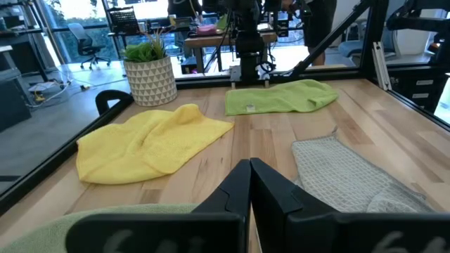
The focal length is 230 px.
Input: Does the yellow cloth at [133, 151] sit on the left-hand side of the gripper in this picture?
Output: yes
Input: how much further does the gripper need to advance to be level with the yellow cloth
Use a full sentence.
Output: Projected onto the approach axis, the distance from the fingertips to the yellow cloth comes to 30.4 centimetres.
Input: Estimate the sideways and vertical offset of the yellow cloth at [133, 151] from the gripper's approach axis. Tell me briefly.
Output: Move the gripper 19.3 centimetres left and 13.7 centimetres down.
